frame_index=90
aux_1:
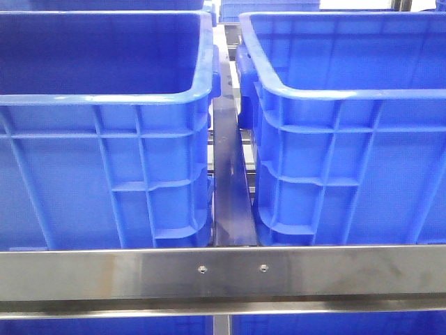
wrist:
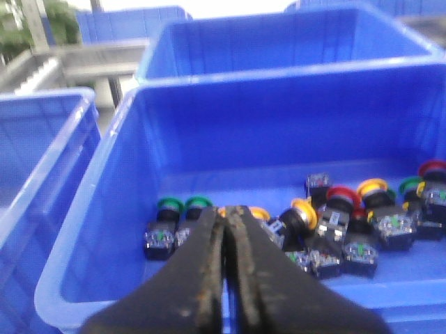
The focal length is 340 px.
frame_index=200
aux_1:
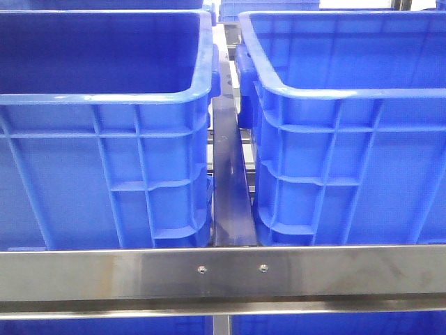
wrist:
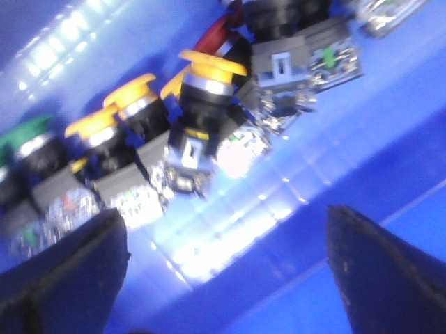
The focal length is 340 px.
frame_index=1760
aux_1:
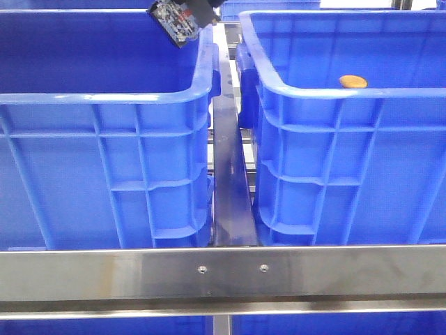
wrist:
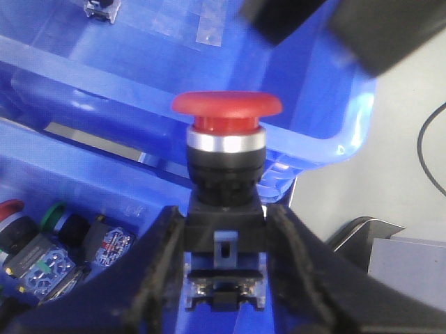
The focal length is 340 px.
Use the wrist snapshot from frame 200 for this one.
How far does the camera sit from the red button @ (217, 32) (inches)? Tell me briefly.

The depth is 7.9 inches.

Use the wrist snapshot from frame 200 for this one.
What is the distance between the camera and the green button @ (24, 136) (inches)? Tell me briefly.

About 8.6 inches.

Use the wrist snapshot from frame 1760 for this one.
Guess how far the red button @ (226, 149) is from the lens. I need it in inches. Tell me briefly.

Around 4.3 inches.

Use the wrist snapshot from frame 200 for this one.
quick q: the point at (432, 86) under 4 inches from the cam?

No

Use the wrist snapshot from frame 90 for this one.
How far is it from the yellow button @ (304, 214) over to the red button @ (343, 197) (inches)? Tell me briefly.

About 2.1 inches apart.

